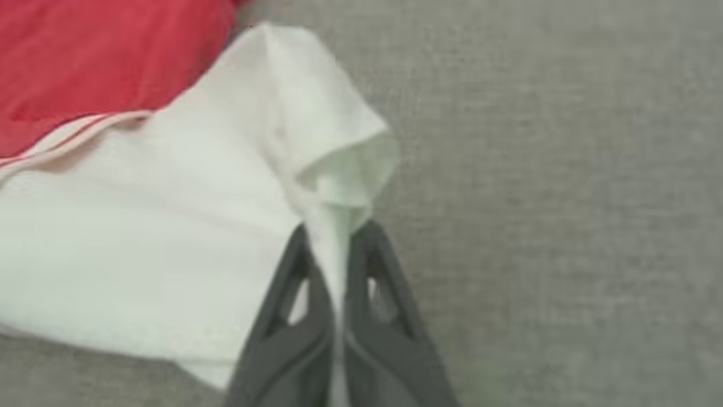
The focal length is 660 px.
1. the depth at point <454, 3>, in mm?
233 millimetres
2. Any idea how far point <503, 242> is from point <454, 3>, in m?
0.106 metres
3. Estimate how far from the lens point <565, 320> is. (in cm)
14.7 centimetres
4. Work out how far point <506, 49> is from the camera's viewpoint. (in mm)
211 millimetres
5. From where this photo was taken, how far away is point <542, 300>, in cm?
15.1 centimetres
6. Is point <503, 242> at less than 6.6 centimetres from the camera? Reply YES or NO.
NO
